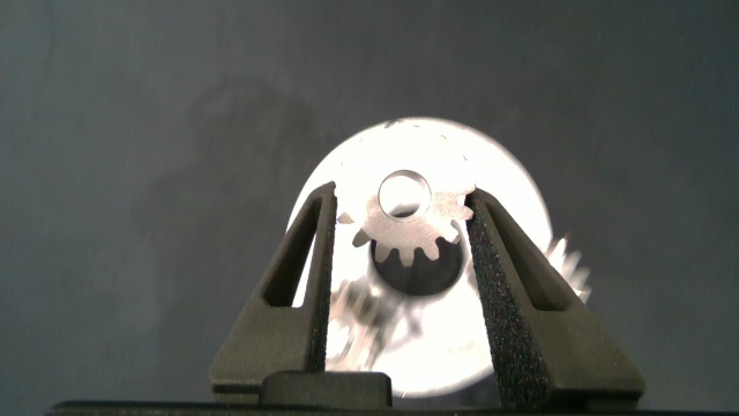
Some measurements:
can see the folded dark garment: no
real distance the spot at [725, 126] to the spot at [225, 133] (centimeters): 27.8
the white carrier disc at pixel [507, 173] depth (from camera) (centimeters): 19.1
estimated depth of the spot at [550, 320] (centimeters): 7.5
